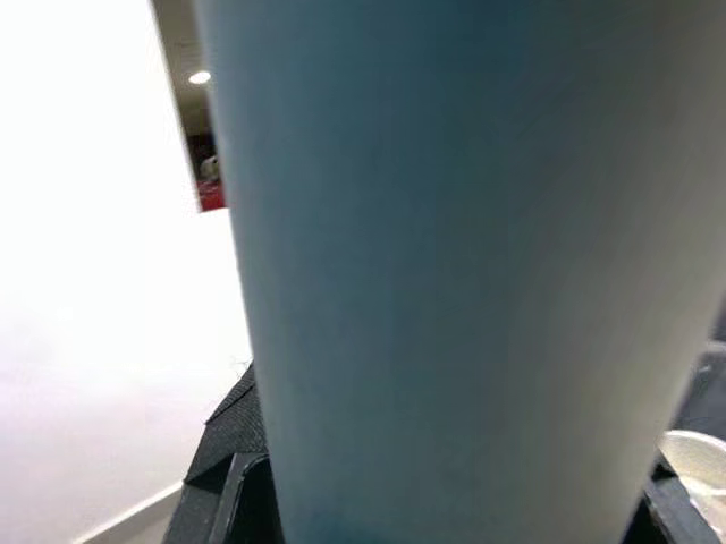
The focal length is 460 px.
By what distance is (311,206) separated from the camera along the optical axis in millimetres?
44

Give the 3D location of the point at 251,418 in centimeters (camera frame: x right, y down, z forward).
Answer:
(-1.7, 2.3, 7.0)

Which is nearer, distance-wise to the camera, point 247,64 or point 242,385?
point 247,64

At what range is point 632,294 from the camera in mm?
44

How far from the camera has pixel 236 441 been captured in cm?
6.6

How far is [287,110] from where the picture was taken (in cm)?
4.2

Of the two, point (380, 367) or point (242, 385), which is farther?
point (242, 385)

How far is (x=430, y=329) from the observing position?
4.5 cm

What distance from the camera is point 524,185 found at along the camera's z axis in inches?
1.50

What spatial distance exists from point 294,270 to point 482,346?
0.02 m

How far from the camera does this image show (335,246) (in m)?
0.04

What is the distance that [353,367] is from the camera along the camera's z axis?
1.95 inches

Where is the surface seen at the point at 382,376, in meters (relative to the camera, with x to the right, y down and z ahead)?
(0.002, 0.012, 0.049)

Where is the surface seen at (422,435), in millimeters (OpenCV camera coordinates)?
(7, 19, 51)

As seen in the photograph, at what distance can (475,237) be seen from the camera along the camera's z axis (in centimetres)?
4.0

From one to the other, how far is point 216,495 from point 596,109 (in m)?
0.06

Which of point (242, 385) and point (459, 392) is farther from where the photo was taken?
point (242, 385)

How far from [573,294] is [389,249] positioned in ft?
0.06

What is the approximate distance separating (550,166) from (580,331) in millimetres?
17
